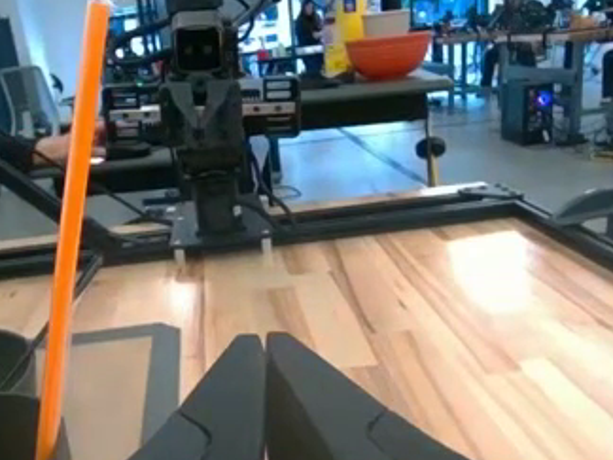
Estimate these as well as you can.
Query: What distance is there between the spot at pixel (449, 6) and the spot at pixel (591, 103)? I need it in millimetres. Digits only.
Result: 1391
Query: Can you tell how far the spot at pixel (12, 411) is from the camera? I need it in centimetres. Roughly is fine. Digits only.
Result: 25
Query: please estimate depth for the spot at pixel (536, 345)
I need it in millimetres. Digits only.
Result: 497
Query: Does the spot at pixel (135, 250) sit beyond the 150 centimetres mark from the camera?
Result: No.
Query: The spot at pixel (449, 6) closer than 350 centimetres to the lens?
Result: No.
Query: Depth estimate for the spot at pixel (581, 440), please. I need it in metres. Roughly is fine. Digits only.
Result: 0.39
